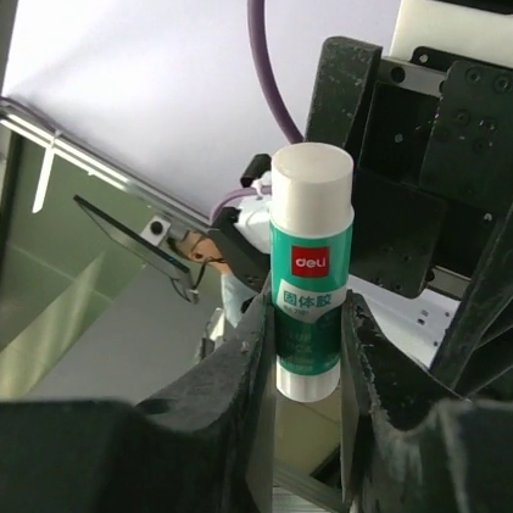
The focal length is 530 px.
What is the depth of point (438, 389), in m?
0.08
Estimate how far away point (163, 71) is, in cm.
81.5
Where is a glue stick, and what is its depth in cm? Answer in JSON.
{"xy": [312, 166], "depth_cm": 11.1}
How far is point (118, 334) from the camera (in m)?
2.49
